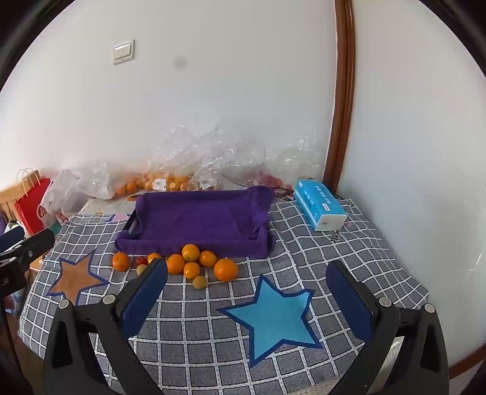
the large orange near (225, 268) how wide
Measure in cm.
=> 4.3 cm or so.
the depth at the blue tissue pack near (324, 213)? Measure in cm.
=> 40.7 cm, roughly.
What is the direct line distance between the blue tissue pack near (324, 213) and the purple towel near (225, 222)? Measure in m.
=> Close to 0.239 m.
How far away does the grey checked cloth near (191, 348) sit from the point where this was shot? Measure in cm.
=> The grey checked cloth near (191, 348) sits about 21.0 cm away.
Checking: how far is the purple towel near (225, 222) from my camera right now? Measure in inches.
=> Around 17.9 in.
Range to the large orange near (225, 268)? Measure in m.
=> It's about 0.313 m away.
